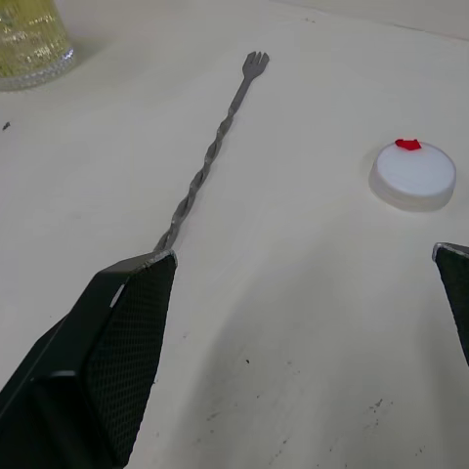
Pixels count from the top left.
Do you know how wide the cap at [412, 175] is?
3.8 cm

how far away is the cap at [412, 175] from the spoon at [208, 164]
9.8 cm

